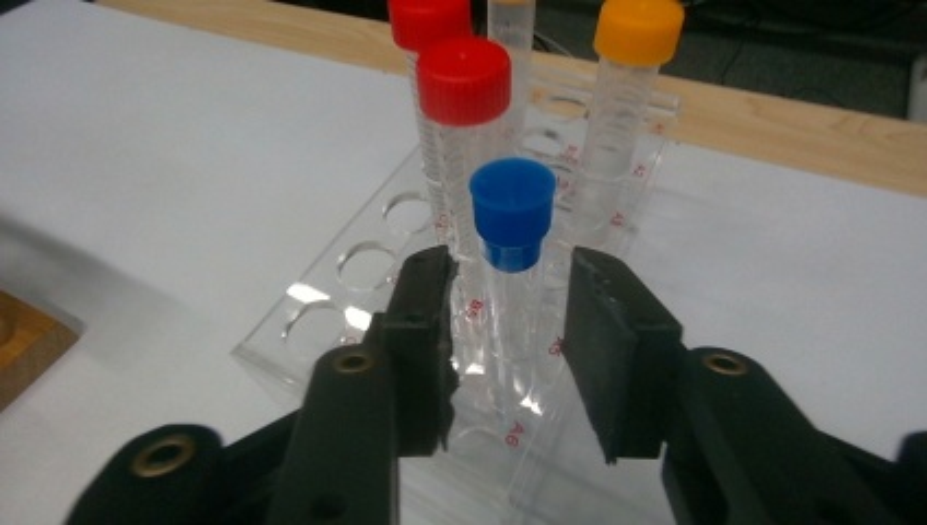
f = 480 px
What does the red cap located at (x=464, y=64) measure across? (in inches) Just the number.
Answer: 0.8
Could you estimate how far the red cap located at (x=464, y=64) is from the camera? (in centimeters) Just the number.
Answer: 10.0
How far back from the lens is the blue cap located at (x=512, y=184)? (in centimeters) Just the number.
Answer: 8.0
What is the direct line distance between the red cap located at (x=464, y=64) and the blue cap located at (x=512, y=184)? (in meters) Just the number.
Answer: 0.036
